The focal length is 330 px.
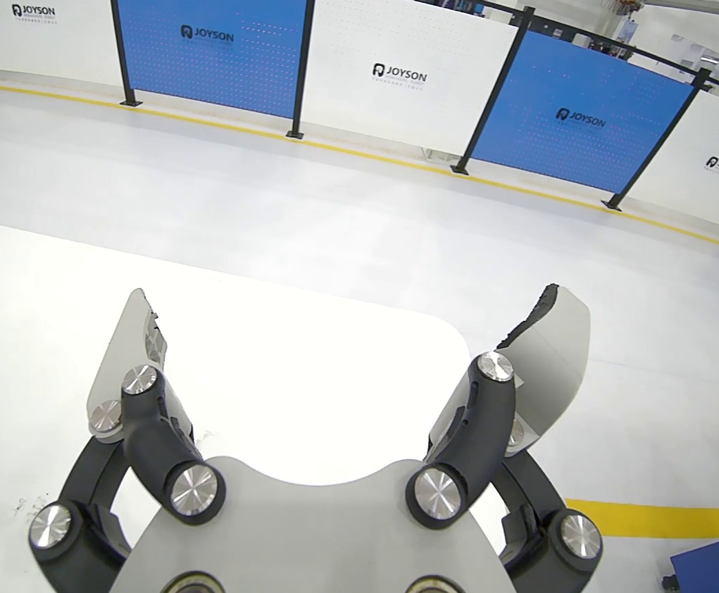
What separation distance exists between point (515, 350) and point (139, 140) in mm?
2577

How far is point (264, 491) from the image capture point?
62mm

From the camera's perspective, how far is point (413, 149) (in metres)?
2.64

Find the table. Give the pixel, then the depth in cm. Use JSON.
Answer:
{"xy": [46, 298], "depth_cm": 37.4}

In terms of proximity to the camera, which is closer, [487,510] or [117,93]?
[487,510]

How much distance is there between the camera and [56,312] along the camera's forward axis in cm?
36.5

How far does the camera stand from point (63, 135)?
71.17 inches

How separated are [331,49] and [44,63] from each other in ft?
7.73

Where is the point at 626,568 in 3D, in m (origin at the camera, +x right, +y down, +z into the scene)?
(0.794, 0.811, 0.998)

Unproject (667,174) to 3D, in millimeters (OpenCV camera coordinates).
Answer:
(2628, -1015, 2707)

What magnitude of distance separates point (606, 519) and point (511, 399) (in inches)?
55.43

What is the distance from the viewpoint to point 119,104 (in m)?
2.22

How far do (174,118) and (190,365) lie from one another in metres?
2.63

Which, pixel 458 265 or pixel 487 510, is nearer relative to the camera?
pixel 487 510

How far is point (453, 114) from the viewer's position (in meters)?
2.45

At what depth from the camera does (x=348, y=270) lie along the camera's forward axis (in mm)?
1569

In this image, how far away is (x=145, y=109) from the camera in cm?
223.5

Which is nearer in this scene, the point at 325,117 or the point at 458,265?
the point at 458,265
